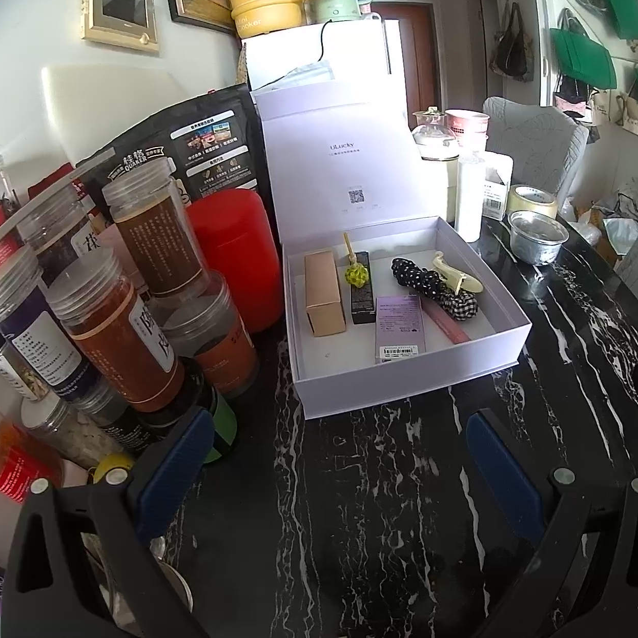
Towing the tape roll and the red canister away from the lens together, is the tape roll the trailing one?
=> No.
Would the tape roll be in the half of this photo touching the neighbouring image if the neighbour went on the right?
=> Yes.
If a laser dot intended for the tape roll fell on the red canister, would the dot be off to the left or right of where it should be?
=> Left.
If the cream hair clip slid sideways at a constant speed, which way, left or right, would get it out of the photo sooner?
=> Right.
